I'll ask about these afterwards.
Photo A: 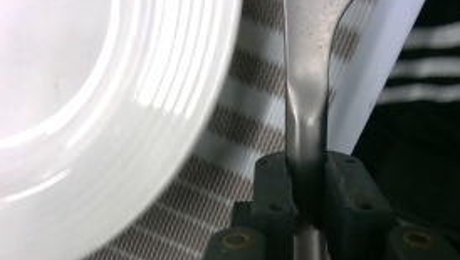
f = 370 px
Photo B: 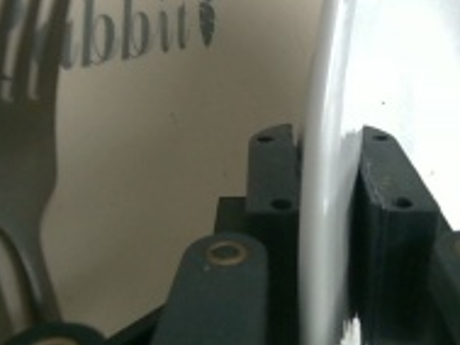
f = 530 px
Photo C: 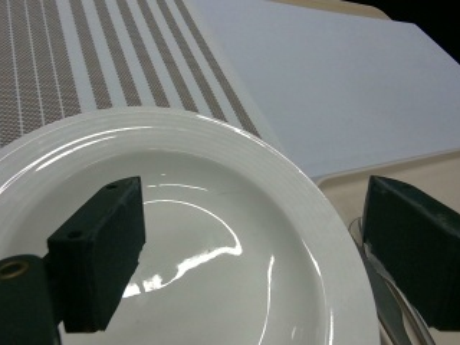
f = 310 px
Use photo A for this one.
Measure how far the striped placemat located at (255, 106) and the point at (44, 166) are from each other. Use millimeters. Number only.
78
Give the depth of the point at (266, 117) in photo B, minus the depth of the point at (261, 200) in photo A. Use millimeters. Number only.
116
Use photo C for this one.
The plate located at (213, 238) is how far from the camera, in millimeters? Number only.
191
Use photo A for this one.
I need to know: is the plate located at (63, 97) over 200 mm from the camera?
no
